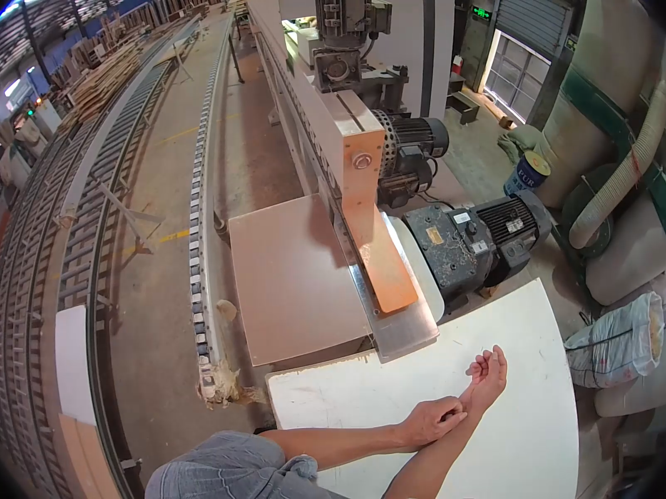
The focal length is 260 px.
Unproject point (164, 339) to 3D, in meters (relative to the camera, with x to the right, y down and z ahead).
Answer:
(-1.050, 0.581, 1.297)

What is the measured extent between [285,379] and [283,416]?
87 millimetres

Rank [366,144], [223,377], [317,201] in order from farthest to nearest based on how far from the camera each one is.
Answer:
1. [317,201]
2. [223,377]
3. [366,144]

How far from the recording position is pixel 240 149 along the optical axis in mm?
2253

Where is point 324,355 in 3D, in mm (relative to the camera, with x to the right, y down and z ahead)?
(-16, 220, 505)

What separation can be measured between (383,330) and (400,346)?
5.2cm

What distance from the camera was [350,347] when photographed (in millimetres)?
504

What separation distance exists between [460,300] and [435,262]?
13.47 inches

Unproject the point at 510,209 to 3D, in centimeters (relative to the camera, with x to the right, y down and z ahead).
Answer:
(59.0, -12.4, 69.6)

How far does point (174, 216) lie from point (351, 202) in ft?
7.00

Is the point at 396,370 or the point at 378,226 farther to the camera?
the point at 378,226

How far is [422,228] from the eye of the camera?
2.114ft

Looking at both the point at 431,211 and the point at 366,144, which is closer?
the point at 366,144

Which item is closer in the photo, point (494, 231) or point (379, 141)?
point (379, 141)

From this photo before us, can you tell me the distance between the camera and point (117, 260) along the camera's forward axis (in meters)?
1.71

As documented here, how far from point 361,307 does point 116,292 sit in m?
2.18

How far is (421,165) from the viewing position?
74.2cm

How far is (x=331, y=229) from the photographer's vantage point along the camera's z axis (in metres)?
0.62

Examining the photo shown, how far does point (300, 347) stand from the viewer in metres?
0.51

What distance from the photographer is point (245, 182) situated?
2.00m

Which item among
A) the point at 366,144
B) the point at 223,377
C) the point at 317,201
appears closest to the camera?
the point at 366,144

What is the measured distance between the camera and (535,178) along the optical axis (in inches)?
56.49

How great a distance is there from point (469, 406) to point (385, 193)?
60.4 centimetres
